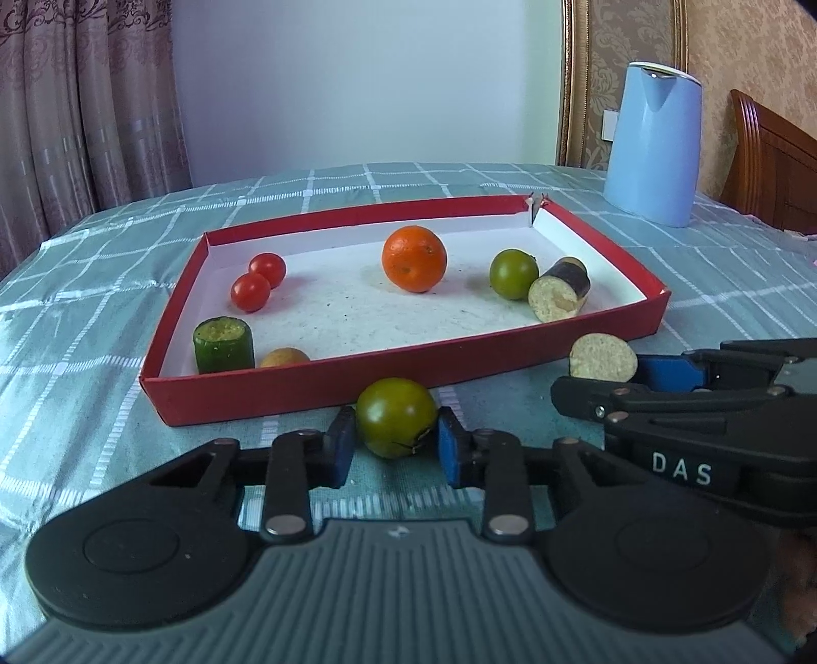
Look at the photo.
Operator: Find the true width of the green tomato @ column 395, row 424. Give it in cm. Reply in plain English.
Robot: Measured across, the green tomato @ column 395, row 424 comes to 3.1 cm.
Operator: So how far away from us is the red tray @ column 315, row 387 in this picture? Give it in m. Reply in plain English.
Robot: The red tray @ column 315, row 387 sits 0.166 m from the camera.
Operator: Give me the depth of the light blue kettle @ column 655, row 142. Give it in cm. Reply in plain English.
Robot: The light blue kettle @ column 655, row 142 has a depth from the camera of 38.7 cm.
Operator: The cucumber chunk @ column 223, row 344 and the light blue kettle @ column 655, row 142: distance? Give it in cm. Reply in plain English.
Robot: The 3D distance between the cucumber chunk @ column 223, row 344 and the light blue kettle @ column 655, row 142 comes to 54.9 cm.
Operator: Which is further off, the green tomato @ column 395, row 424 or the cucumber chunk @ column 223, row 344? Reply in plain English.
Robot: Comparing how far the green tomato @ column 395, row 424 and the cucumber chunk @ column 223, row 344 are from the camera, the farther is the cucumber chunk.
